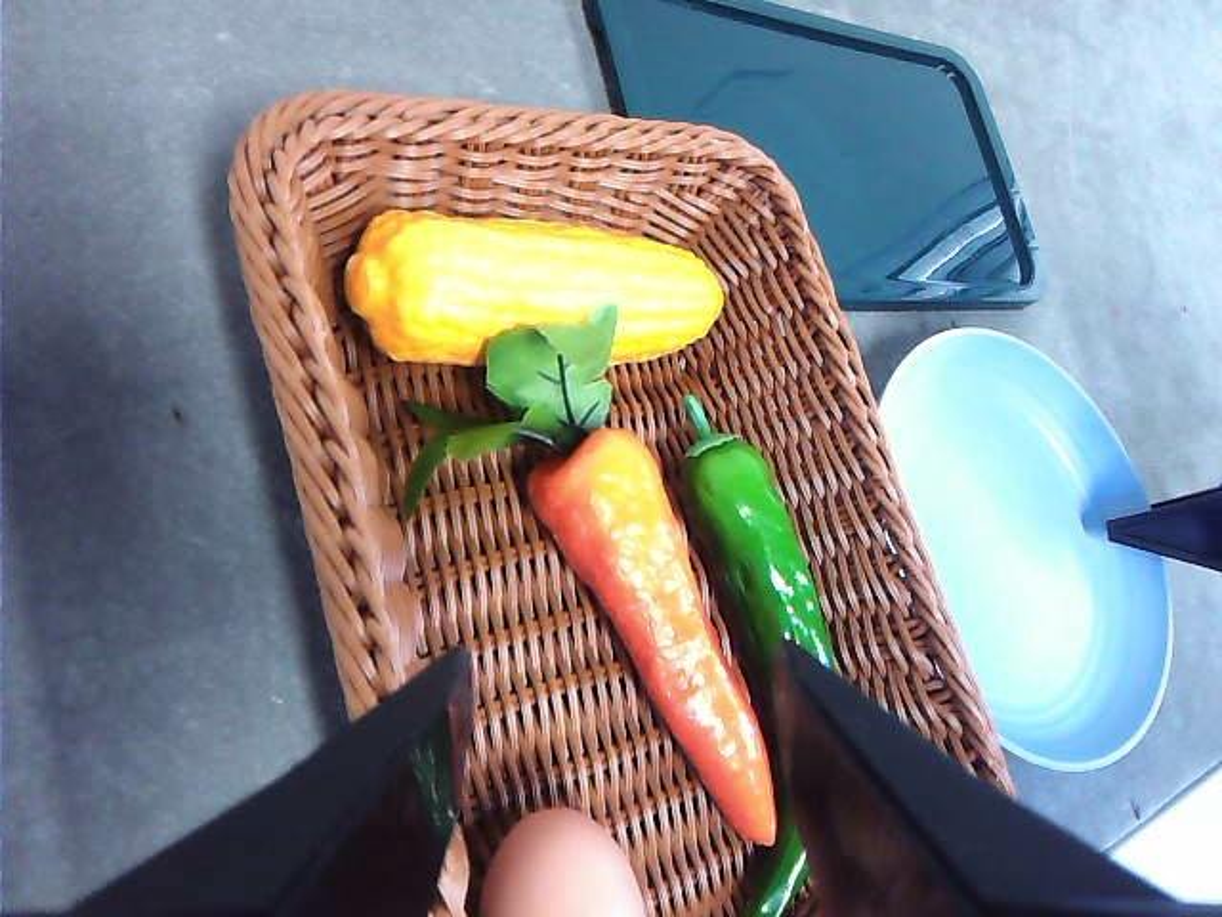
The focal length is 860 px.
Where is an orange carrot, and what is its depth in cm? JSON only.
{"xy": [600, 497], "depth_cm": 26.4}
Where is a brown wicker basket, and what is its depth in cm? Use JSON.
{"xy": [468, 574], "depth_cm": 27.2}
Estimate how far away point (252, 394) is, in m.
0.27
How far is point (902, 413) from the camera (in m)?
0.40
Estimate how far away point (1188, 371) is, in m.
0.57
